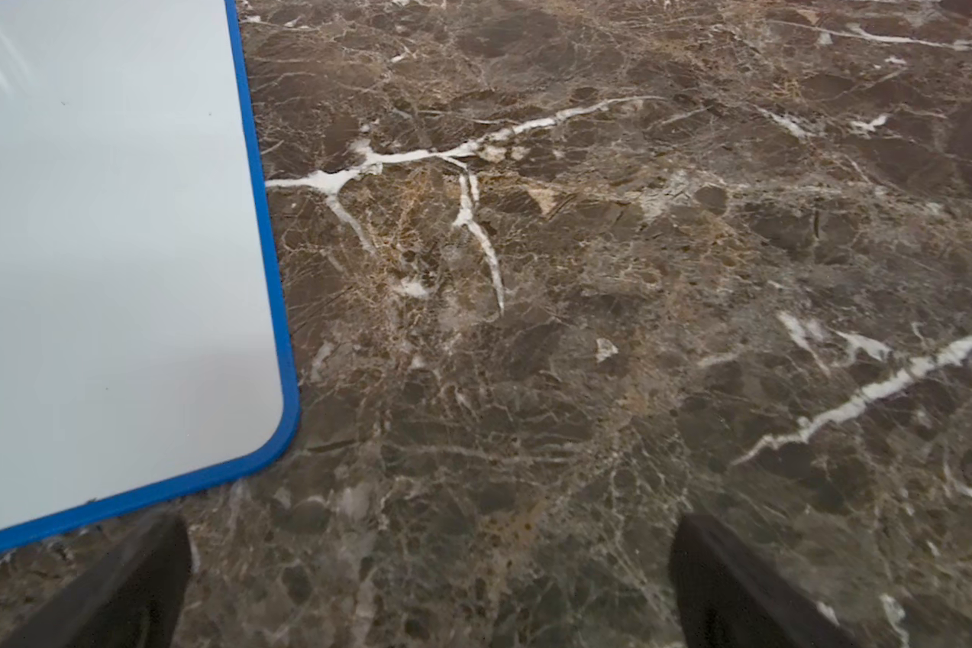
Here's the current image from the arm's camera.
* **gripper lateral delta to the blue-edged whiteboard at (3, 345) (cm; use signs: + is left):** 16.1
